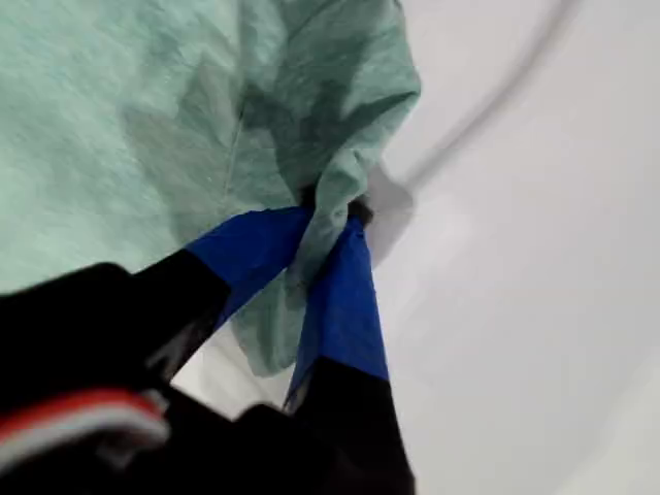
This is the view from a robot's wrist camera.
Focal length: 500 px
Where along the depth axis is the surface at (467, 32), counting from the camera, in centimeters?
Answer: 15.2cm
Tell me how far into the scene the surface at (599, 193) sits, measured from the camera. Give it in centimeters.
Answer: 16.9cm
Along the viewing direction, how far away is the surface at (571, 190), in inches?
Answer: 6.7in
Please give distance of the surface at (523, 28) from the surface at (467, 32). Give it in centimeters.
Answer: 1.6cm
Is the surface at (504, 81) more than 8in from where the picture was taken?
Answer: No
